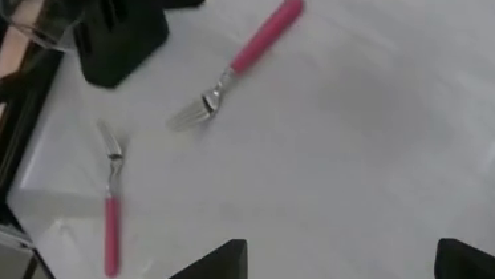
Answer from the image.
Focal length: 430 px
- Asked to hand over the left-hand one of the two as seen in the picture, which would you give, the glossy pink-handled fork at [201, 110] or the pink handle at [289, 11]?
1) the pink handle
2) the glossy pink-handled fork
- 2) the glossy pink-handled fork
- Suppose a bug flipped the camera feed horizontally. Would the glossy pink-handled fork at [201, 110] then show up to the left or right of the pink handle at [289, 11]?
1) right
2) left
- 1) right
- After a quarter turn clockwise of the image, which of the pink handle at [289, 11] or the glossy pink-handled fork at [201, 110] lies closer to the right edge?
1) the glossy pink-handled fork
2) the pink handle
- 2) the pink handle
